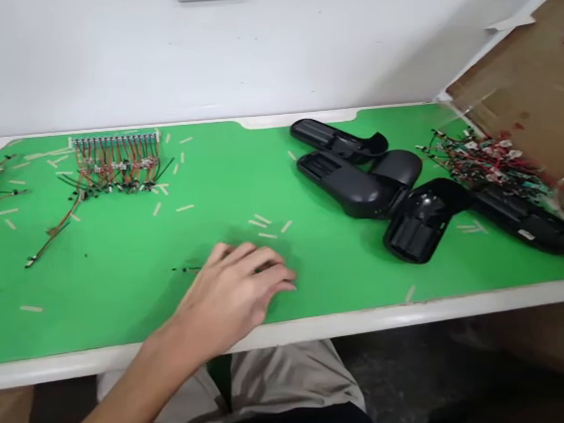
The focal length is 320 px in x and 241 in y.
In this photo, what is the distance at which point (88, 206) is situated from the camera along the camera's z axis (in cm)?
38.0

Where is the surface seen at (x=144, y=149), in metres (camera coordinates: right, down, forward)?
(-0.198, -0.117, 0.421)

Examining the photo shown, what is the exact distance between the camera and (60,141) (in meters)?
0.41

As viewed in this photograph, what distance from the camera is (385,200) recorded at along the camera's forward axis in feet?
1.38

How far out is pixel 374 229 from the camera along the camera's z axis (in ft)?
1.39

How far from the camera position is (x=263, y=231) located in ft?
1.30

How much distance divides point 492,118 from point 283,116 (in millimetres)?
314

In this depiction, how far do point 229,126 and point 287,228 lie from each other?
229 mm

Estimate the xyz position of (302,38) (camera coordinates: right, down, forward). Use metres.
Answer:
(0.029, -0.298, 0.369)

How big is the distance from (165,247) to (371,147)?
0.33 meters

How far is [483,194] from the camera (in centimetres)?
43.0

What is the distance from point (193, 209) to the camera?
0.40m

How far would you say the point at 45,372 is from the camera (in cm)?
30.3

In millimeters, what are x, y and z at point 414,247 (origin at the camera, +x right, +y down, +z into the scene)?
(140, 47, 381)

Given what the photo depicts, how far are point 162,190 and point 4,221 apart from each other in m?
0.20

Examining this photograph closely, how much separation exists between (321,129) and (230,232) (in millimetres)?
234

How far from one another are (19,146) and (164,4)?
0.34 metres

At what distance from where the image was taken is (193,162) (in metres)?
0.43
